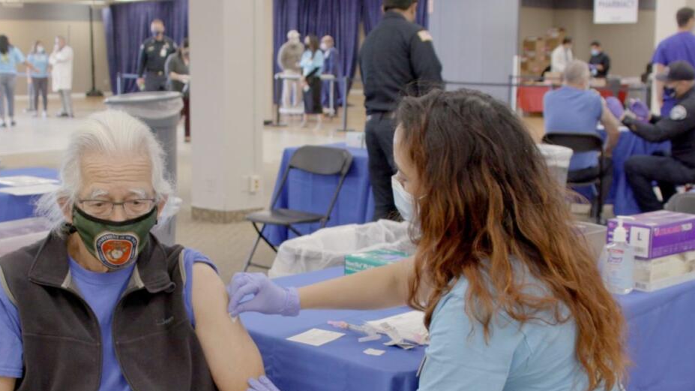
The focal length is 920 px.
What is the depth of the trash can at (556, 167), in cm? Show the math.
Endpoints: (561, 146), (561, 185)
Real size ≈ 22.6 cm
Size in pixels = 185 - 146 = 39 px
Depth = focal length * real size / size in pixels = 920 * 22.6 / 39 = 533.1 cm
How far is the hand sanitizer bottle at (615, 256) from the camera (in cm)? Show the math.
Endpoints: (617, 218), (618, 295)
Real size ≈ 18.9 cm
Size in pixels = sqrt((618 - 617)^2 + (295 - 218)^2) = 77 px
Depth = focal length * real size / size in pixels = 920 * 18.9 / 77 = 225.8 cm
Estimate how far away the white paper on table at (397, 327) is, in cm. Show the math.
Endpoints: (367, 321), (428, 336)
Real size ≈ 13.0 cm
Size in pixels = sqrt((428 - 367)^2 + (336 - 321)^2) = 63 px
Depth = focal length * real size / size in pixels = 920 * 13.0 / 63 = 189.8 cm
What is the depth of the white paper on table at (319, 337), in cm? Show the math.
Endpoints: (287, 339), (344, 333)
Real size ≈ 11.8 cm
Size in pixels = sqrt((344 - 287)^2 + (339 - 333)^2) = 57 px
Depth = focal length * real size / size in pixels = 920 * 11.8 / 57 = 190.5 cm
